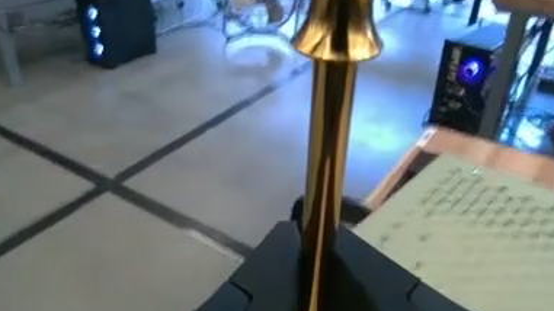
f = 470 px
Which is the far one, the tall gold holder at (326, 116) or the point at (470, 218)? The point at (470, 218) is deeper.
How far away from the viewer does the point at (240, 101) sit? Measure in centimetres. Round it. I'd say 284 centimetres.
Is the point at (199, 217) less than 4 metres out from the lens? Yes
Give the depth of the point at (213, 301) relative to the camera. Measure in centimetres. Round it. 7 centimetres, roughly.
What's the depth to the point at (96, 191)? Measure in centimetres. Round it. Maybe 202 centimetres.
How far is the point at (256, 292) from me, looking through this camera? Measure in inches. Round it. Its depth is about 3 inches.
